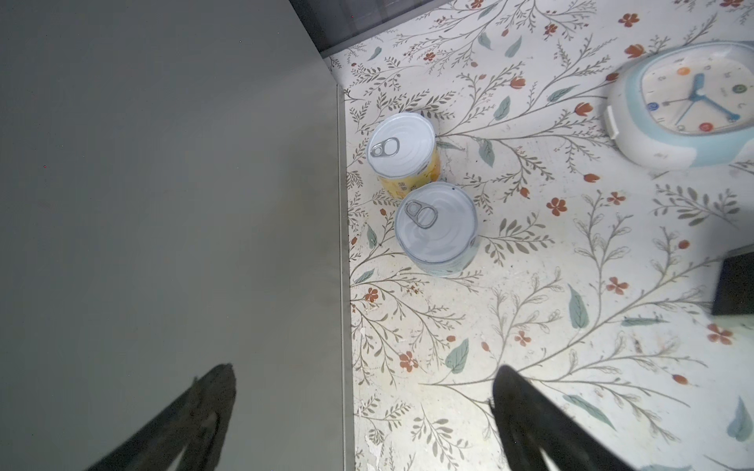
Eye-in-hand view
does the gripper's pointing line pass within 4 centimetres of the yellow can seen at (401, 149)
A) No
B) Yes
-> A)
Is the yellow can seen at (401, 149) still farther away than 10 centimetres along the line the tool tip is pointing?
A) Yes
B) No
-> A)
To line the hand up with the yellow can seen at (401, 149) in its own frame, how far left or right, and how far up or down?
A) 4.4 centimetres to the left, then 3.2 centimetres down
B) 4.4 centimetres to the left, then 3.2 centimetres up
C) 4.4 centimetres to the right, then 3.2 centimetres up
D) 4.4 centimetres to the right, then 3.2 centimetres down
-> C)
